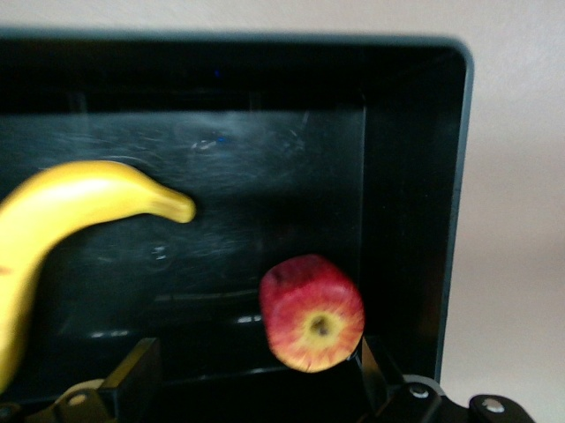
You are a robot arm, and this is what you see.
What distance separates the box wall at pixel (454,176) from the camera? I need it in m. 0.160 meters.
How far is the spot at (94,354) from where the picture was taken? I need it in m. 0.252 meters.
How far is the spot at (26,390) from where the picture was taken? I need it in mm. 250 millimeters.
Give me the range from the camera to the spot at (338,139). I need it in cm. 24.2 centimeters.
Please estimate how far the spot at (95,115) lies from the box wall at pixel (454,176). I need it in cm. 21.0 centimeters.
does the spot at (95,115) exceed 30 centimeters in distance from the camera No.
